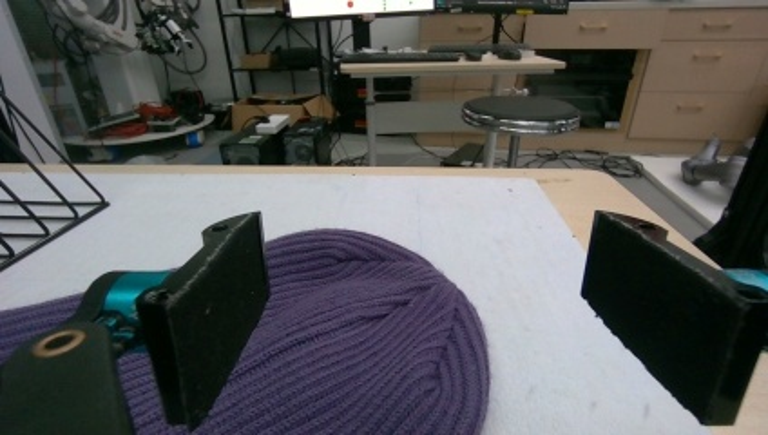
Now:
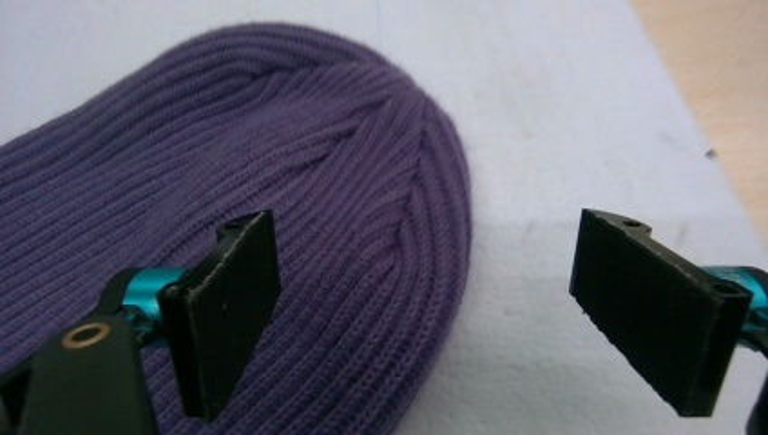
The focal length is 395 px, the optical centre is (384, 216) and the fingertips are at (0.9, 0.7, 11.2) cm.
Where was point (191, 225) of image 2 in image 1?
[288, 341]
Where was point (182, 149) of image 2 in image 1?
[278, 297]
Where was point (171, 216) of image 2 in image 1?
[271, 335]
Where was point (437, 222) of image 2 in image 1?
[466, 365]
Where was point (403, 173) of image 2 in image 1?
[442, 331]
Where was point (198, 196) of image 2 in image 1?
[295, 324]
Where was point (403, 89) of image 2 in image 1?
[442, 281]
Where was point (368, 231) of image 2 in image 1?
[417, 363]
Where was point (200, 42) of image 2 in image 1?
[308, 234]
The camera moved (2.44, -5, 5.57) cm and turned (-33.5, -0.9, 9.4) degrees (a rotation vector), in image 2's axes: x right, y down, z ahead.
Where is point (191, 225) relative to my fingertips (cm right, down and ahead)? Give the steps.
In image 1: (288, 341)
Lens distortion: small
Corrected for the turn = (288, 341) rotated by (33.5, 0.9, -9.4) degrees = (298, 118)
Shift in x = 298 − 191 = 107 px
Pixels from centre = 298 − 384 = -86 px
Depth = (focal length × move right − pixels from centre × move ahead) ÷ shift = (395 × 2.44 − (-86) × 5.57) ÷ 107 = (963.8 − (-479.02)) ÷ 107 = 1442.82 ÷ 107 = 13.5 cm
Right of the camera = (x − centre x) × depth ÷ focal length = (191 − 384) × 13.5 ÷ 395 = -6.6 cm
Down from the camera = (y − centre y) × depth ÷ focal length = (225 − 216) × 13.5 ÷ 395 = 0.3 cm
Offset = (right, down, depth) − fingertips = (-6.6, 0.3, 13.5) − (0.9, 0.7, 11.2) = (-7.5, -0.4, 2.3) cm
Would closing now pinch that exact spot? no
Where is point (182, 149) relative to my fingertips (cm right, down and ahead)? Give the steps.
In image 1: (278, 297)
Lens distortion: small
Corrected for the turn = (278, 297) rotated by (33.5, 0.9, -9.4) degrees = (276, 76)
Shift in x = 276 − 182 = 94 px
Pixels from centre = 276 − 384 = -108 px
Depth = (focal length × move right − pixels from centre × move ahead) ÷ shift = (395 × 2.44 − (-108) × 5.57) ÷ 94 = (963.8 − (-601.56)) ÷ 94 = 1565.36 ÷ 94 = 16.7 cm
Right of the camera = (x − centre x) × depth ÷ focal length = (182 − 384) × 16.7 ÷ 395 = -8.5 cm
Down from the camera = (y − centre y) × depth ÷ focal length = (149 − 216) × 16.7 ÷ 395 = -2.8 cm
Offset = (right, down, depth) − fingertips = (-8.5, -2.8, 16.7) − (0.9, 0.7, 11.2) = (-9.4, -3.5, 5.5) cm
Would closing now pinch that exact spot? no
